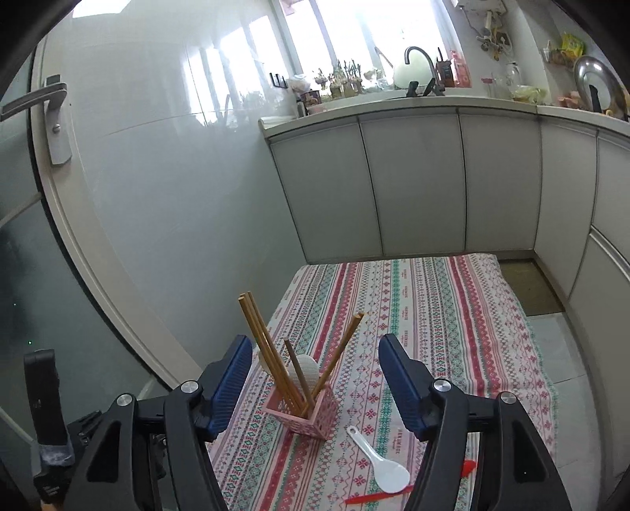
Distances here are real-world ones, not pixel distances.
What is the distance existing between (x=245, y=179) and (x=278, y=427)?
789 mm

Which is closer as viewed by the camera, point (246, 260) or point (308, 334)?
point (308, 334)

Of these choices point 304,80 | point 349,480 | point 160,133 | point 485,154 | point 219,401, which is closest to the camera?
point 219,401

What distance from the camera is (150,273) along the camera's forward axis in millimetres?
466

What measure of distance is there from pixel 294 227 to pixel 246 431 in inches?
38.14

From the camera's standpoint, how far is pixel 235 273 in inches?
30.03

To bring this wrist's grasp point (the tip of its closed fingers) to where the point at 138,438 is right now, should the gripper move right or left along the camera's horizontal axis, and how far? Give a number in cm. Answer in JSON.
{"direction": "left", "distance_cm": 6.2}

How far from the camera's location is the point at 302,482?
0.868 feet

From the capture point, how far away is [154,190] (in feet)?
1.522

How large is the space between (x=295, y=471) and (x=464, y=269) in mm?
595

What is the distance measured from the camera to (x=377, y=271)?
65.8 cm

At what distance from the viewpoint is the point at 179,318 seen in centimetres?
54.1

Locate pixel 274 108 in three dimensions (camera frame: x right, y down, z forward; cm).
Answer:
(-20.9, -83.7, 98.9)

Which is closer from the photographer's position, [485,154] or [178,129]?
[178,129]

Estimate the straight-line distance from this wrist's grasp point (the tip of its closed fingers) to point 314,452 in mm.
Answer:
296

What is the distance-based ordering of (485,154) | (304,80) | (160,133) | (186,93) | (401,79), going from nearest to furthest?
(160,133)
(186,93)
(485,154)
(401,79)
(304,80)

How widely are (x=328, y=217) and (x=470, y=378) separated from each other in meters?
0.917

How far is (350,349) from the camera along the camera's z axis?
1.539 ft

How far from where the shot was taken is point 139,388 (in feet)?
1.021

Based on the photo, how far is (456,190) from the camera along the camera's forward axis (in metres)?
0.847

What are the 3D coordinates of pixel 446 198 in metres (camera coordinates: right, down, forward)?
(0.547, -0.327, 0.881)

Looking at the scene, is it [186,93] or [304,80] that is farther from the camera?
[304,80]

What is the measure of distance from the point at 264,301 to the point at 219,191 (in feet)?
1.456

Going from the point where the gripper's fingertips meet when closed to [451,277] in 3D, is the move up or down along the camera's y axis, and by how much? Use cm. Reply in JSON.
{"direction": "up", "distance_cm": 3.4}

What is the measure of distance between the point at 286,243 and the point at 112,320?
86.7cm

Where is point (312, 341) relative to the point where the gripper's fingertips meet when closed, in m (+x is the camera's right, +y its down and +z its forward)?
(-0.009, 0.104, 0.382)

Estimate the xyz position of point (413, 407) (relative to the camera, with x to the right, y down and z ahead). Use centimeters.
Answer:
(3.2, 4.3, 6.7)
